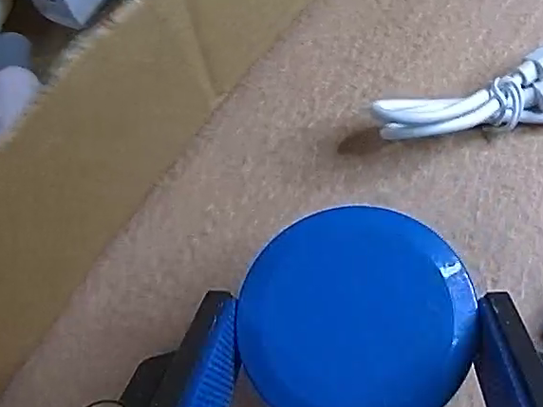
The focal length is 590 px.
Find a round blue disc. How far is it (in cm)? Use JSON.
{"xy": [354, 311], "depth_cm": 11.0}
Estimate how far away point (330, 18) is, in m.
0.19
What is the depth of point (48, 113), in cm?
10.4
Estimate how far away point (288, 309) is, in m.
0.11
